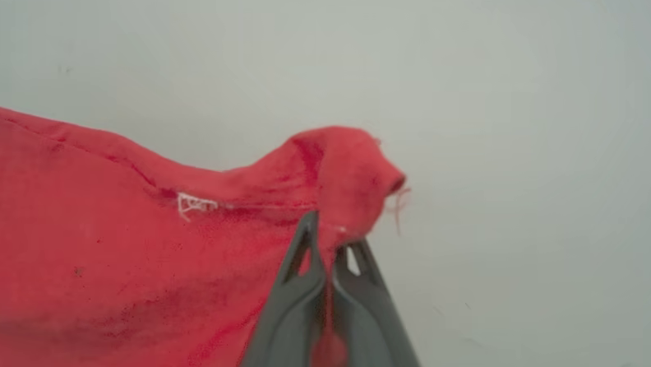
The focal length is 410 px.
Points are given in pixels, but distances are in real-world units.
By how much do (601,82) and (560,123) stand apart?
1.60 inches

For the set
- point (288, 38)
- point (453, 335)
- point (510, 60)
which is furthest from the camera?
point (453, 335)

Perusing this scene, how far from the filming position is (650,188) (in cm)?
33.1

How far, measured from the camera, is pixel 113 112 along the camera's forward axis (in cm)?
47.6

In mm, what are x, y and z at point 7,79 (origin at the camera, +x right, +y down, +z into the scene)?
(-407, -134, 510)

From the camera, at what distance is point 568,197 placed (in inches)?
13.99

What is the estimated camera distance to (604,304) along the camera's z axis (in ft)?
1.257

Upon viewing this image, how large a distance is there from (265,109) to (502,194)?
24.5 cm

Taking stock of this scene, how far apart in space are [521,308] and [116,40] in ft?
1.694

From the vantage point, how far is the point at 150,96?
451 mm

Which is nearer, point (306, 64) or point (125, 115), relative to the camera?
point (306, 64)

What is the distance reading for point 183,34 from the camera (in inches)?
16.15

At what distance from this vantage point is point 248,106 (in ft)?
1.375

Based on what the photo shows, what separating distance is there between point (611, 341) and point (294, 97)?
0.403m

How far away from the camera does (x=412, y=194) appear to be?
402 millimetres

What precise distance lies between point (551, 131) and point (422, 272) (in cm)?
19.0

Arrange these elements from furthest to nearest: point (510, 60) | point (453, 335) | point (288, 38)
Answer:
point (453, 335) → point (288, 38) → point (510, 60)

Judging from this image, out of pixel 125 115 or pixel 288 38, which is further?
pixel 125 115

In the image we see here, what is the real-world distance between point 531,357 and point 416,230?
19.7 centimetres

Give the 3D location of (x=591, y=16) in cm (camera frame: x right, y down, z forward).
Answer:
(19.7, -12.4, 29.9)

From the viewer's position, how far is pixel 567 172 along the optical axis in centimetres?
34.7

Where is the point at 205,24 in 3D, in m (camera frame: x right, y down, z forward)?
(-0.117, -0.156, 0.398)

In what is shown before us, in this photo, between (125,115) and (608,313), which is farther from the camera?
(125,115)
